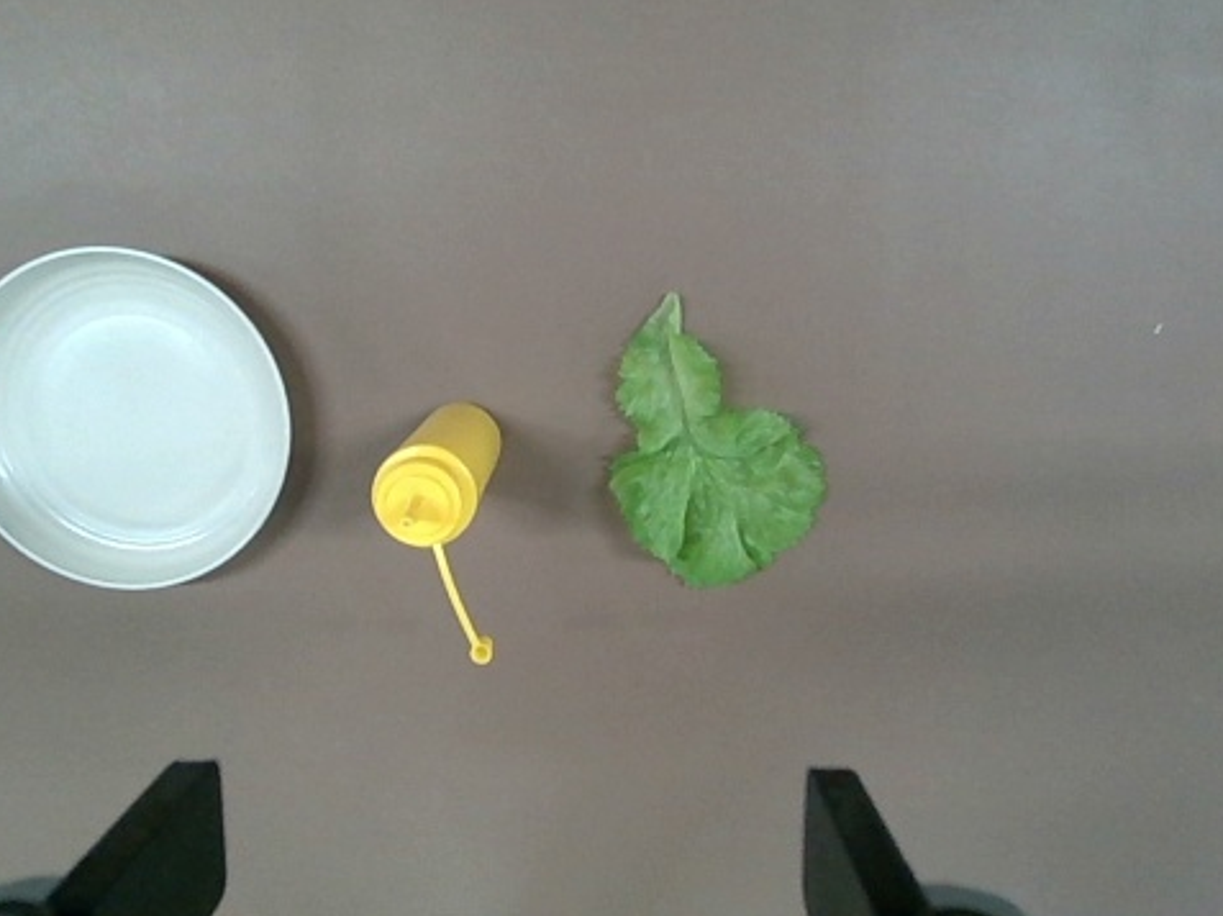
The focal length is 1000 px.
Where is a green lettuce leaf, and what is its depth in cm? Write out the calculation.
Location: (714, 468)
Opposite edges: (615, 372), (779, 552)
Apparent size = √((779 - 615)² + (552 - 372)²) = 244 px
Actual size ≈ 14.4 cm
Depth = focal length · actual size / apparent size = 1000 · 14.4 / 244 = 59.0 cm
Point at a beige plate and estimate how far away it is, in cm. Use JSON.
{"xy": [116, 414], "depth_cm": 58.0}
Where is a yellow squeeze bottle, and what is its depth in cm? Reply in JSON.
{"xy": [434, 473], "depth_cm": 43.6}
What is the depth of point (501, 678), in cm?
61.5
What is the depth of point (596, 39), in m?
0.543
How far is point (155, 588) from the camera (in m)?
0.606
